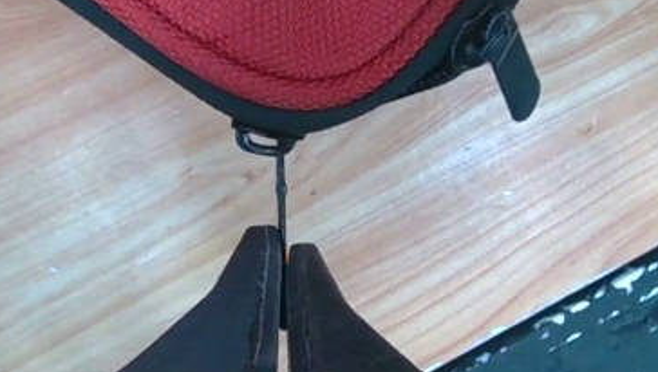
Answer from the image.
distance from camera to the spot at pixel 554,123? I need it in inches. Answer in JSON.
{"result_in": 9.5}

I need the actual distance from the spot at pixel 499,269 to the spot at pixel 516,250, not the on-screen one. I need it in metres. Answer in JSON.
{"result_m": 0.008}

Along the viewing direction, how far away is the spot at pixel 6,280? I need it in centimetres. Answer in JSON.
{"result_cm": 22.2}

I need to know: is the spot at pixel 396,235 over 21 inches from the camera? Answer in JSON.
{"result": false}

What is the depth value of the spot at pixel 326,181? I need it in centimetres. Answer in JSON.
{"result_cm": 23.2}

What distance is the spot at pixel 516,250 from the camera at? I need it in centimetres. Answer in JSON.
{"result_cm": 24.4}

